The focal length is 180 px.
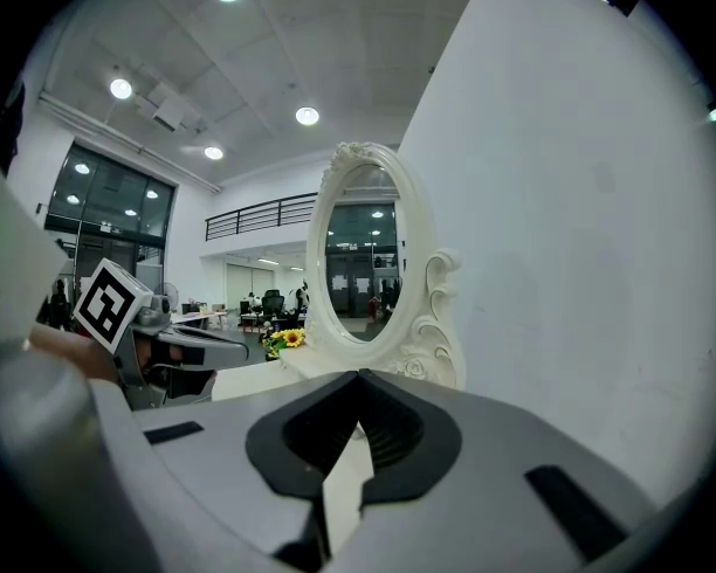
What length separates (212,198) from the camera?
14.115 ft

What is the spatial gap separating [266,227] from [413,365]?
15.399 ft

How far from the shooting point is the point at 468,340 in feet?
2.44

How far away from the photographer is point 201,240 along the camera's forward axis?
414.1cm

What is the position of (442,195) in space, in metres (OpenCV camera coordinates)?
(0.530, -0.566, 0.980)

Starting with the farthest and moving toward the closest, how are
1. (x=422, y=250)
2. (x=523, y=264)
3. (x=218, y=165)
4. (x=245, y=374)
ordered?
(x=218, y=165), (x=245, y=374), (x=523, y=264), (x=422, y=250)

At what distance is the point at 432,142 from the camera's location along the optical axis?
3.243 feet

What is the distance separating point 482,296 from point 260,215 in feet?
16.20

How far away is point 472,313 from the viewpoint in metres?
0.72

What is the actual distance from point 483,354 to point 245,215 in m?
5.44

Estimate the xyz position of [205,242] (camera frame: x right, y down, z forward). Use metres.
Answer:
(-4.439, -1.265, 4.169)

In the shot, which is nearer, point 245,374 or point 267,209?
point 245,374

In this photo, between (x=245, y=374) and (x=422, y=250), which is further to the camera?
(x=245, y=374)

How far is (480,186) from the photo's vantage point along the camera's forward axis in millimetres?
573

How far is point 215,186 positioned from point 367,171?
623.8 centimetres

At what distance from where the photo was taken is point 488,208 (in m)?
0.55

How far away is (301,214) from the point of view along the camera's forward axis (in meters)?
3.98

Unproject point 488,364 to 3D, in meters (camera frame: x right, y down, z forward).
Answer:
(0.501, 0.301, 0.565)

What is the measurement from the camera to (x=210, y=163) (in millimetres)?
3416

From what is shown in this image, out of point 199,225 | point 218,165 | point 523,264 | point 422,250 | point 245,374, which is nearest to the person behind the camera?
point 422,250

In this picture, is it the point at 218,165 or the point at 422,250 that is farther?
the point at 218,165

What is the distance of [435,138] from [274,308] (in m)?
3.47

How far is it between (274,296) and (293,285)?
229.8 centimetres
